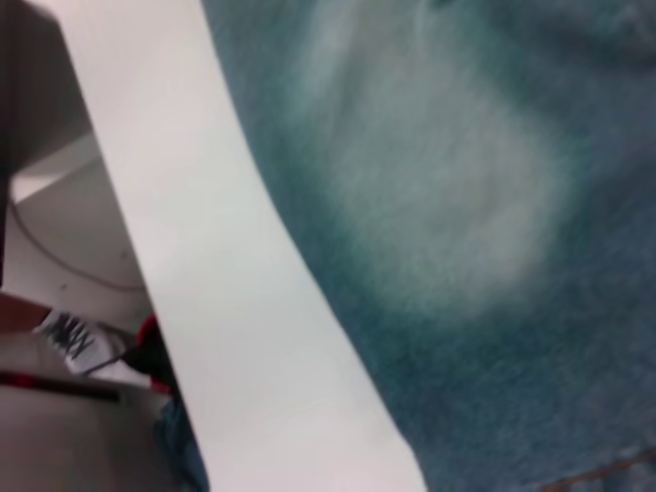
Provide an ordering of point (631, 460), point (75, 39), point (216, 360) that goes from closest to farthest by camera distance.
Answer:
1. point (631, 460)
2. point (216, 360)
3. point (75, 39)

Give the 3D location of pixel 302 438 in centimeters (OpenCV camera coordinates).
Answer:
(-1.3, 7.9, 25.8)

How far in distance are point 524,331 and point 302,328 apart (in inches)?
3.68

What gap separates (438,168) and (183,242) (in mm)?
131

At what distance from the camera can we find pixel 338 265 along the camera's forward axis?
27.3cm

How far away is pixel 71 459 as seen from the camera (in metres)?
0.576

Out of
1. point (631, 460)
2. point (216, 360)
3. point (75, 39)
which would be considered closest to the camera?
point (631, 460)

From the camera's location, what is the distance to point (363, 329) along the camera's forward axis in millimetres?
261

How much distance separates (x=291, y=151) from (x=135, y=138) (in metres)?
0.102

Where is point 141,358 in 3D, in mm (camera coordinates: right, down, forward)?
(-237, 137, 769)

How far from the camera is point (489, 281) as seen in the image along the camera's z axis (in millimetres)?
247

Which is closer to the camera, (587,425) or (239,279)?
(587,425)

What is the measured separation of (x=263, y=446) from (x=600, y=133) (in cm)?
18.8

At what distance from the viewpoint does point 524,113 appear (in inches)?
10.39

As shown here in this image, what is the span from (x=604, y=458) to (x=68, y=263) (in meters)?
0.706

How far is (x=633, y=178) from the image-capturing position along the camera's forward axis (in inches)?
9.45

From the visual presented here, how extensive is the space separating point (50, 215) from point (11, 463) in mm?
277

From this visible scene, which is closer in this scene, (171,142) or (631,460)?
(631,460)

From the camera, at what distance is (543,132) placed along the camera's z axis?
0.258m

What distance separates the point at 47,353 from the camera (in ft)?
4.555

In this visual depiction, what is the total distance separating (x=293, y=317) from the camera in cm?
27.6

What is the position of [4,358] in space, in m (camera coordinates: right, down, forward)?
(-0.753, 0.253, 1.430)

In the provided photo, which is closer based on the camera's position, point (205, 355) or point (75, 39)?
point (205, 355)
